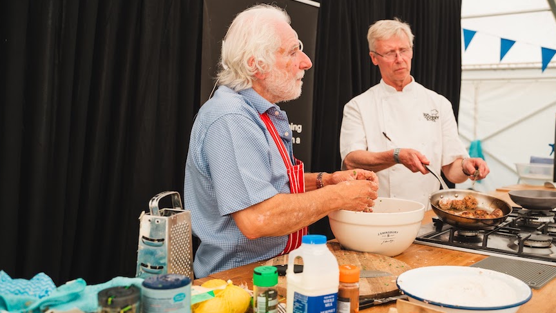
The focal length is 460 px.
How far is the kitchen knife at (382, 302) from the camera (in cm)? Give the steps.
Edge pixels: (359, 305), (405, 295)
Real span across the view ≈ 12.0 cm
Span in the image = sqrt((405 - 359)^2 + (305 - 295)^2) = 47 px
Distance = focal length * real span / span in the image = 460 * 12.0 / 47 = 117.4 cm
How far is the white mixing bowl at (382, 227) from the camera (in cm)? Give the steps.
Edge pixels: (328, 216), (420, 229)
Real span across the view ≈ 32.0 cm
Span in the image = sqrt((420 - 328)^2 + (229 - 216)^2) = 93 px
Distance = focal length * real span / span in the image = 460 * 32.0 / 93 = 158.3 cm
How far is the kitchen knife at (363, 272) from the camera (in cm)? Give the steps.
Edge pixels: (277, 270), (388, 272)
Real span across the view ≈ 32.0 cm
Span in the image = sqrt((388 - 277)^2 + (272 - 270)^2) = 111 px
Distance = focal length * real span / span in the image = 460 * 32.0 / 111 = 132.6 cm
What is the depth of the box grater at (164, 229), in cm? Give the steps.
Edge pixels: (164, 191), (165, 273)
Real span across the view ≈ 18.2 cm
Span in the image = sqrt((165 - 164)^2 + (273 - 191)^2) = 82 px
Distance = focal length * real span / span in the image = 460 * 18.2 / 82 = 102.1 cm
